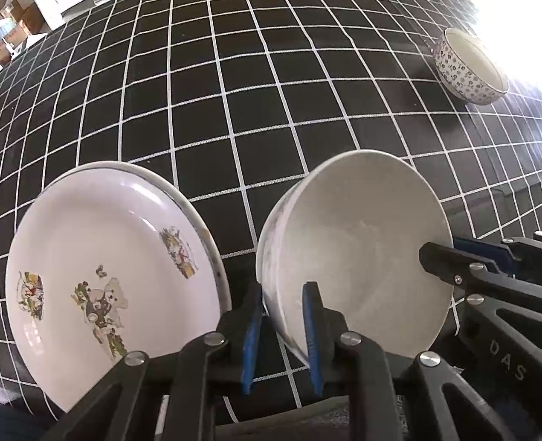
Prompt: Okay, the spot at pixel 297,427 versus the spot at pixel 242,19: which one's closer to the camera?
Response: The spot at pixel 297,427

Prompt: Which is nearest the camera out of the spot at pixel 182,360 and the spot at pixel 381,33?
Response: The spot at pixel 182,360

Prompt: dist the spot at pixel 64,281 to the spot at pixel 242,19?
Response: 317mm

